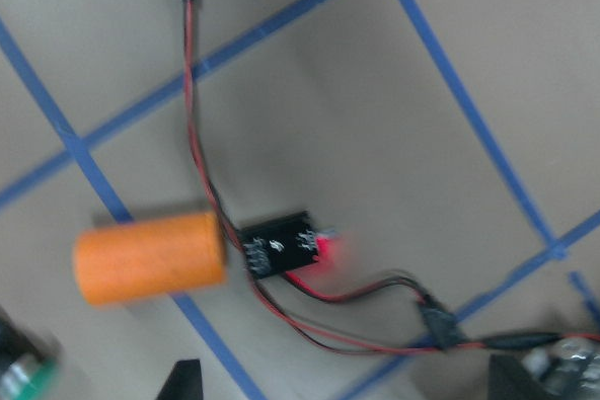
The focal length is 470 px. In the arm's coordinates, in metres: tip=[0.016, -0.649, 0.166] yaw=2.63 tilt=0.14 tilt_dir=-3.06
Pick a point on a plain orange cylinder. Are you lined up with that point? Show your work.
Plain orange cylinder: at (130, 261)
Going straight down, the gripper lands at: (297, 274)
Offset right in the image ~ -0.100 m
Offset up in the image ~ 0.021 m
Image right, in the arm's axes = (cos(yaw), sin(yaw)) = (cos(2.63), sin(2.63)) = (-0.872, 0.490)
Image up, in the arm's axes = (-sin(yaw), cos(yaw)) = (-0.490, -0.872)
Move = offset right * image right + offset up * image up = -0.100 * (-0.872, 0.490) + 0.021 * (-0.490, -0.872) = (0.077, -0.067) m
Target = tip + move = (0.016, -0.649) + (0.077, -0.067) = (0.093, -0.716) m
Distance to move = sqrt(0.077**2 + (-0.067)**2) = 0.102 m
Lined up (within 0.02 m)? 0.102 >= 0.02, so no
